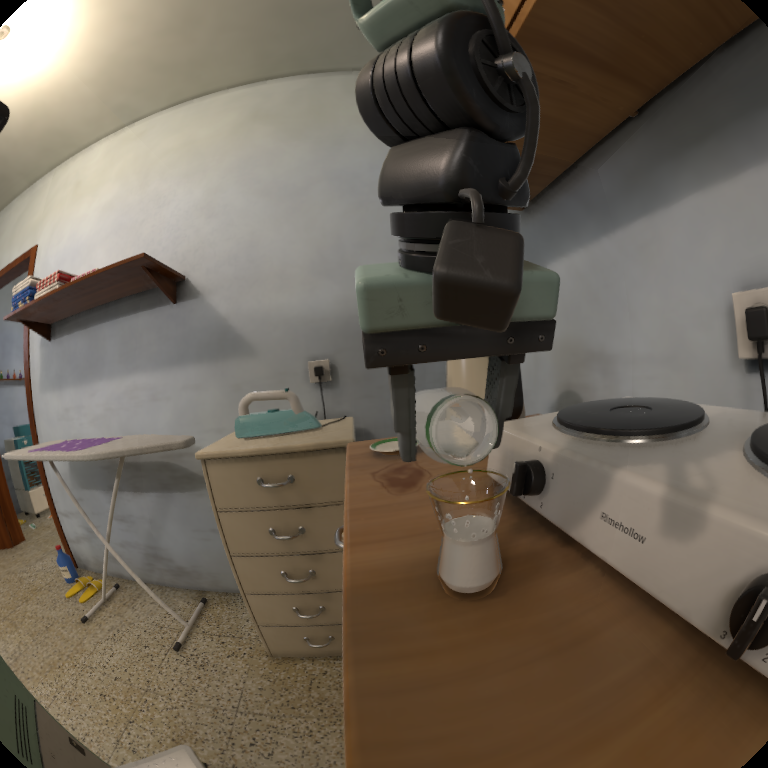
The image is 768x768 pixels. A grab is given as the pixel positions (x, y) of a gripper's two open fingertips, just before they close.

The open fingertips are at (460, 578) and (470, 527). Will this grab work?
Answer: Yes

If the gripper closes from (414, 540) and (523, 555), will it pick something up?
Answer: Yes

